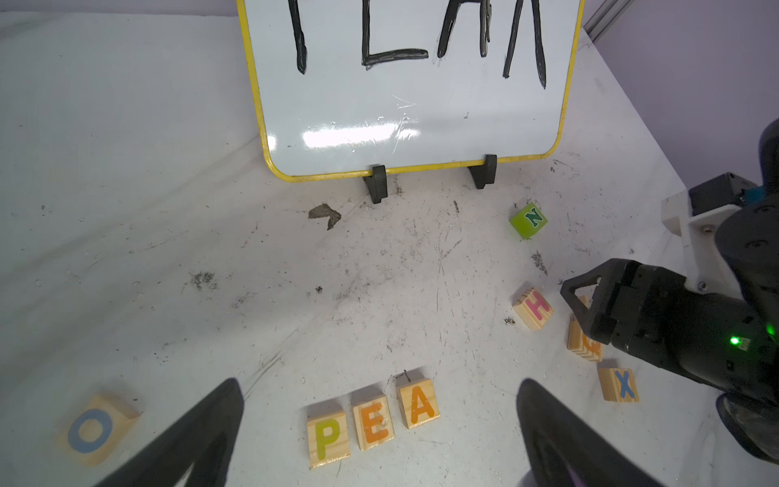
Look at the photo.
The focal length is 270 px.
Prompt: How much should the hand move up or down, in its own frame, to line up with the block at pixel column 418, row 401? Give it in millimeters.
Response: down by 133 millimeters

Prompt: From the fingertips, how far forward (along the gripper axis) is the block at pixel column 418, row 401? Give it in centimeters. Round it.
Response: roughly 9 centimeters

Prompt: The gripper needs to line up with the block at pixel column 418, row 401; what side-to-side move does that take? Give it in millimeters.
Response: right by 30 millimeters

